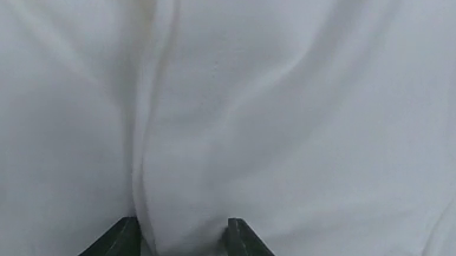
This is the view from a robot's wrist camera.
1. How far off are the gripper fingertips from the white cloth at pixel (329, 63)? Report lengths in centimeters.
About 6.9 cm.
